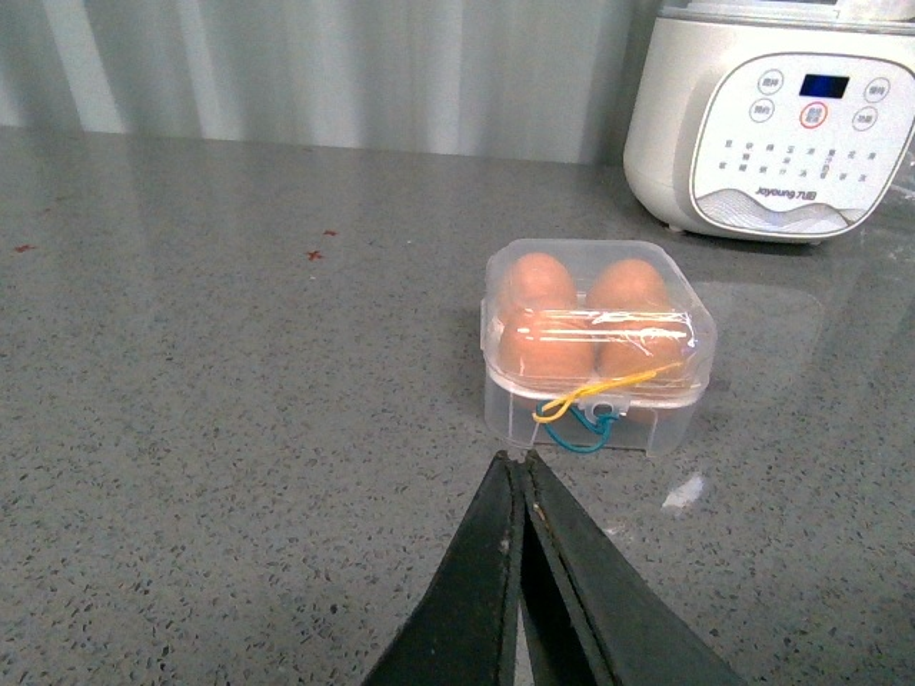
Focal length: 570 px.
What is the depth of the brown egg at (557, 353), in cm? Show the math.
Physical size ≈ 4.1 cm
Opposite edges: (499, 343), (593, 359)
Size in pixels = sqrt((593 - 499)^2 + (359 - 343)^2) = 95 px
Depth = focal length * physical size / size in pixels = 570 * 4.1 / 95 = 24.6 cm
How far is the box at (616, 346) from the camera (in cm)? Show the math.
Physical size ≈ 9.9 cm
Opposite edges: (480, 341), (713, 350)
Size in pixels = sqrt((713 - 480)^2 + (350 - 341)^2) = 233 px
Depth = focal length * physical size / size in pixels = 570 * 9.9 / 233 = 24.2 cm
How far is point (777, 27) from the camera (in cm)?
39.8
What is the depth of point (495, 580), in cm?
6.8
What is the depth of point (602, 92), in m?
0.683
